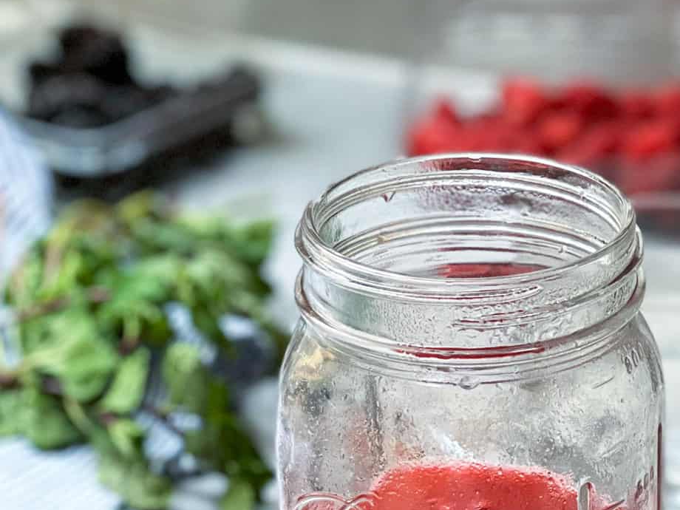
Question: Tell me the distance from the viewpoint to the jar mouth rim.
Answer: From the look of it, the jar mouth rim is 65.6 centimeters from the camera.

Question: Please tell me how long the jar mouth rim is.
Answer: Measured end to end, the jar mouth rim is approximately 8.5 centimeters.

